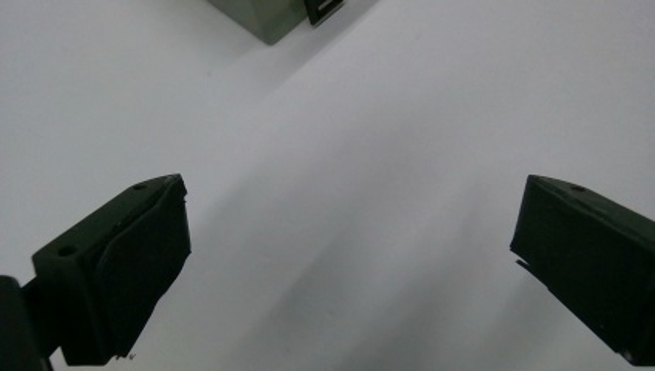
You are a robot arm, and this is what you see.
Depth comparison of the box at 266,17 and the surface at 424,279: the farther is the box at 266,17.
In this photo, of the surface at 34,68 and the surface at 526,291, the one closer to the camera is the surface at 526,291.
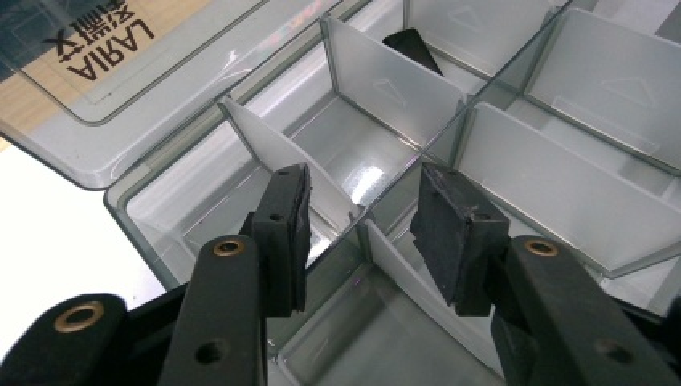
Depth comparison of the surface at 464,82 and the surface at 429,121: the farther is the surface at 464,82.
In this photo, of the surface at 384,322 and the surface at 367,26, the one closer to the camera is the surface at 384,322.
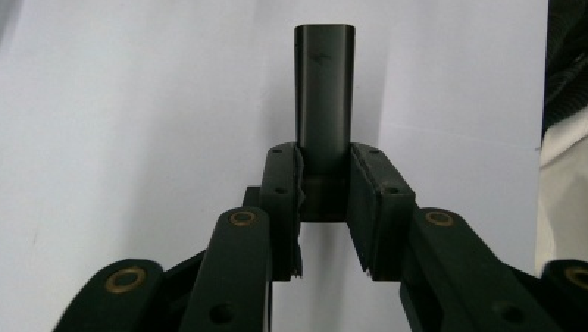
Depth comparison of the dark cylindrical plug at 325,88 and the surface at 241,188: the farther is the surface at 241,188.
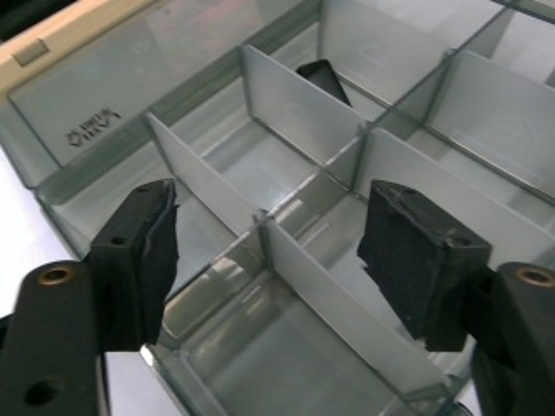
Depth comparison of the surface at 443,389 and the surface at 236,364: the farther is the surface at 236,364.
